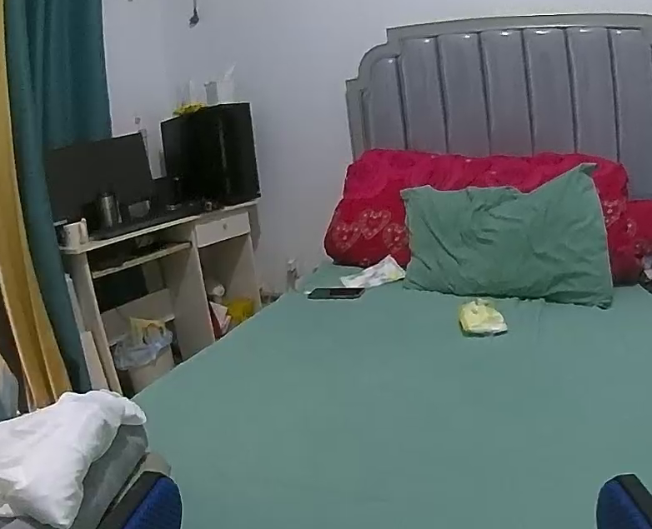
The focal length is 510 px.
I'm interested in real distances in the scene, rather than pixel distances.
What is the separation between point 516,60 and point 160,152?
161.1 cm

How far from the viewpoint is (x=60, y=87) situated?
183.4 cm

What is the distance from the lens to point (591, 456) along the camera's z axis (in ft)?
1.856

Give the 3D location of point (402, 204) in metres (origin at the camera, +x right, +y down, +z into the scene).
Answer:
(0.239, -0.193, 1.624)

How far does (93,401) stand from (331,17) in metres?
1.903

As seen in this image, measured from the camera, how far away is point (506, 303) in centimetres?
120.4

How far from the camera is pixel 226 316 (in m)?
2.116

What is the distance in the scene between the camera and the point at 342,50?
2.016 meters

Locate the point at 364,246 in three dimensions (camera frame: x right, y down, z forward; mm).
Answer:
(123, -59, 1655)

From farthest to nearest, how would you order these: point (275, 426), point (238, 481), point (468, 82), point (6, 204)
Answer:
point (468, 82)
point (6, 204)
point (275, 426)
point (238, 481)

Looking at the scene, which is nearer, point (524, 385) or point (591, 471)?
point (591, 471)

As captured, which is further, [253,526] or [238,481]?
[238,481]

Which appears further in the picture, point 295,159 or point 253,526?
point 295,159

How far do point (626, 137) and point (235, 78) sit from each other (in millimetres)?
1659

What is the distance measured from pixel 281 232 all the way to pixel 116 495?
1827mm

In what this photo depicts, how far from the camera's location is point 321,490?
612 mm

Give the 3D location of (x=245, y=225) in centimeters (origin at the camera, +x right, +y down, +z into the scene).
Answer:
(-34.0, -16.9, 216.2)

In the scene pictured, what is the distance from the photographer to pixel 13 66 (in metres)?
1.486

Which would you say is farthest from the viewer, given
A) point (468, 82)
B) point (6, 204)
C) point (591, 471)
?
point (468, 82)

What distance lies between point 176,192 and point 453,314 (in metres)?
1.486

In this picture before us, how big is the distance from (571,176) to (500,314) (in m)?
0.411

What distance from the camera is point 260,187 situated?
2181 mm

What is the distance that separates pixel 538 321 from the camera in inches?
41.90
